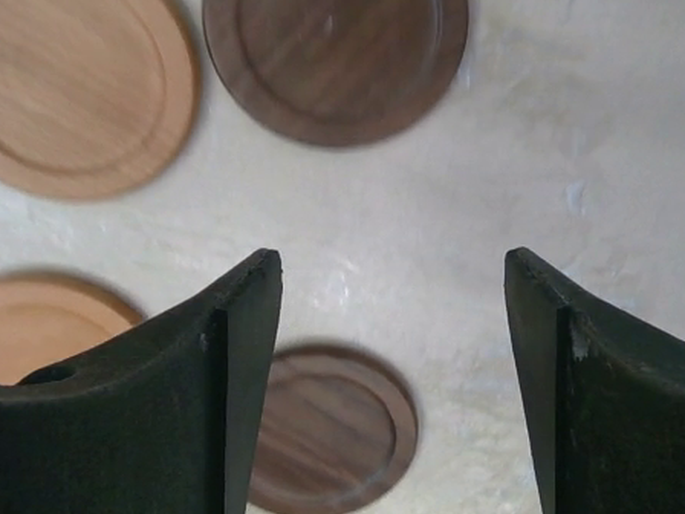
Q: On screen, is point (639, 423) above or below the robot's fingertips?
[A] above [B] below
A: B
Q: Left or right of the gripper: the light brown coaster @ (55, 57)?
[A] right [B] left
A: B
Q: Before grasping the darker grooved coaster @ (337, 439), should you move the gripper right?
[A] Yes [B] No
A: B
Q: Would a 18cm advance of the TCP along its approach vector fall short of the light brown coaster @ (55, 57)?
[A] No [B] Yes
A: A
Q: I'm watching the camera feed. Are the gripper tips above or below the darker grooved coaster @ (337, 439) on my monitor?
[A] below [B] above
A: B
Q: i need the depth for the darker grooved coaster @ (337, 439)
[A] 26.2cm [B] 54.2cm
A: A
